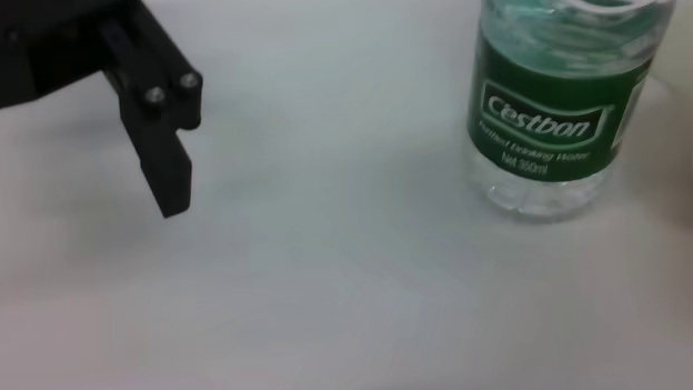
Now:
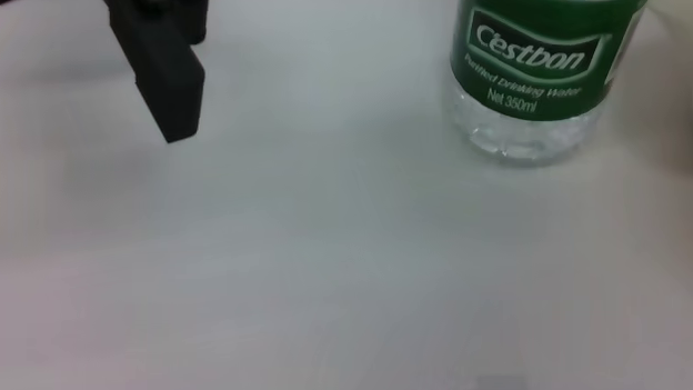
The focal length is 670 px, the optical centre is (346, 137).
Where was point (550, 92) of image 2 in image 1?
[559, 156]
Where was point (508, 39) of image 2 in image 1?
[517, 109]
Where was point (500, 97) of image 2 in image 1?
[513, 160]
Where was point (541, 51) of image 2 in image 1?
[548, 121]
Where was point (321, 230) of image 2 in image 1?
[347, 286]
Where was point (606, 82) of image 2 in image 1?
[613, 146]
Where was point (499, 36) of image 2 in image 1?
[509, 106]
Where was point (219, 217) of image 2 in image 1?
[252, 274]
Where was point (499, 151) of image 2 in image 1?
[515, 208]
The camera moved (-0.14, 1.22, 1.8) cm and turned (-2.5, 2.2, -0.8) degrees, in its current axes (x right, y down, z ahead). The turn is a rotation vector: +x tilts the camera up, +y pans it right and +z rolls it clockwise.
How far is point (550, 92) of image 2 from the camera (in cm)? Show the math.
Match in image 1: (559, 156)
Lens distortion: small
Without the rotation = (559, 156) rotated by (2.5, -2.2, 0.8) degrees = (531, 129)
Disparity in y = 129 - 92 = 37 px
Pixels from centre = 129 - 137 = -8 px
Depth = (focal length * move down - pixels from centre * move ahead) / disparity = (670 * 1.22 - (-8) * 1.8) / 37 = (817.4 - (-14.4)) / 37 = 831.8 / 37 = 22.5 cm
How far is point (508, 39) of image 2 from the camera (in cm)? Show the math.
Match in image 1: (517, 109)
Lens distortion: small
Without the rotation = (517, 109) rotated by (2.5, -2.2, 0.8) degrees = (491, 82)
Disparity in y = 82 - 39 = 43 px
Pixels from centre = 82 - 137 = -55 px
Depth = (focal length * move down - pixels from centre * move ahead) / disparity = (670 * 1.22 - (-55) * 1.8) / 43 = (817.4 - (-99)) / 43 = 916.4 / 43 = 21.3 cm
